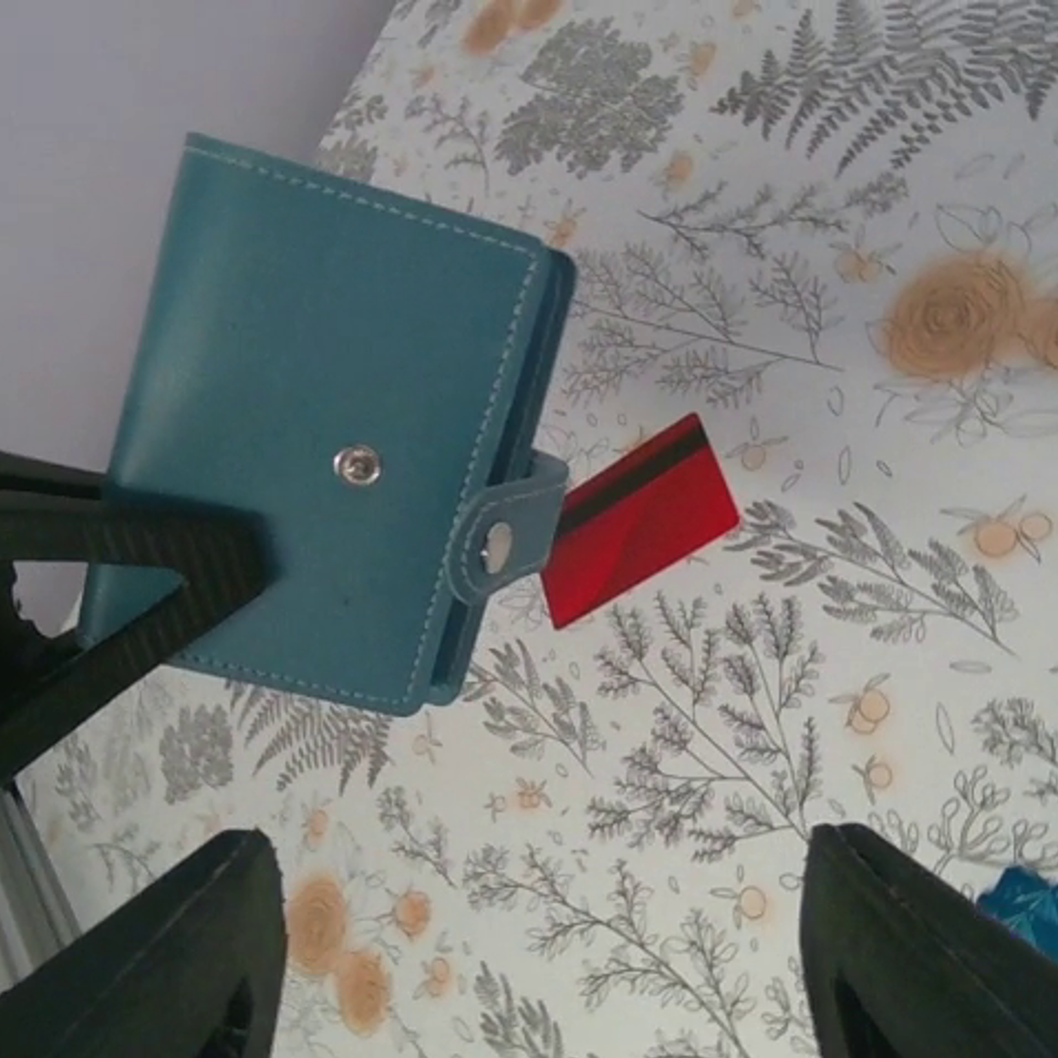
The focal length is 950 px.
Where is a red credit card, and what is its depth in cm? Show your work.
Location: (651, 507)
Endpoints: (543, 573), (717, 467)
Size in the image = sqrt((717 - 543)^2 + (573 - 467)^2) = 204 px
Actual size ≈ 8.2 cm
Distance from the camera = focal length * actual size / size in the image = 950 * 8.2 / 204 = 38.2 cm
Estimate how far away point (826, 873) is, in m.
0.092
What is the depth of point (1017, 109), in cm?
31.5
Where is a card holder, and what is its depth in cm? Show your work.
Location: (353, 333)
Endpoints: (287, 690), (402, 198)
Size in the image = sqrt((402 - 287)^2 + (690 - 198)^2) = 505 px
Actual size ≈ 10.2 cm
Distance from the camera = focal length * actual size / size in the image = 950 * 10.2 / 505 = 19.2 cm
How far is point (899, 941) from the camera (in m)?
0.072
